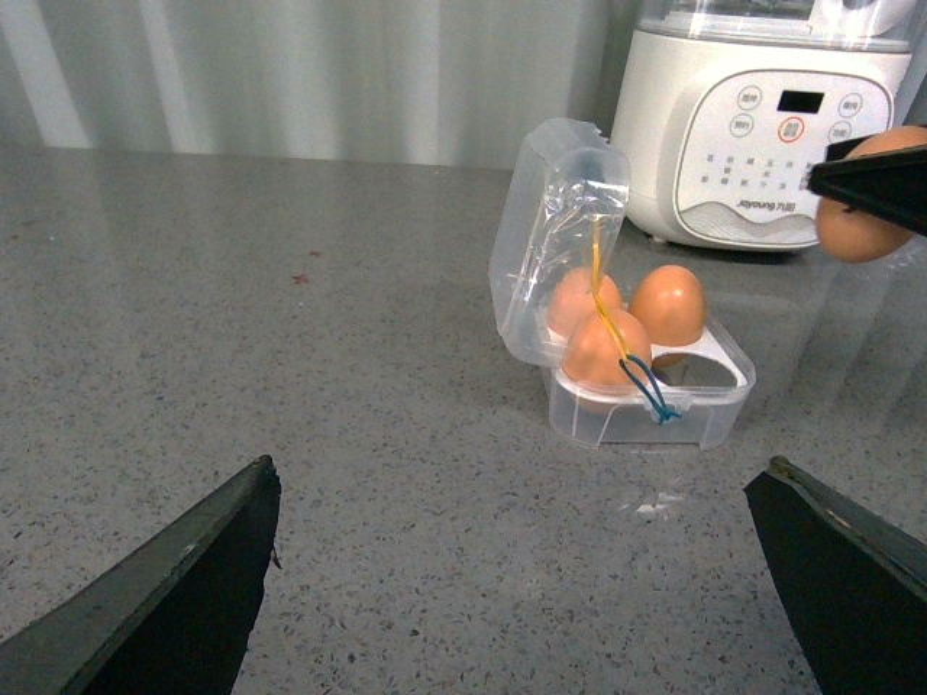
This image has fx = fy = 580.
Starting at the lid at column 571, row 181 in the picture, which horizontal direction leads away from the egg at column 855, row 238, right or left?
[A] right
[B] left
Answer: [B] left
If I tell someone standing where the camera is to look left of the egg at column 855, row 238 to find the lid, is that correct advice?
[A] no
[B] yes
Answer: [B] yes
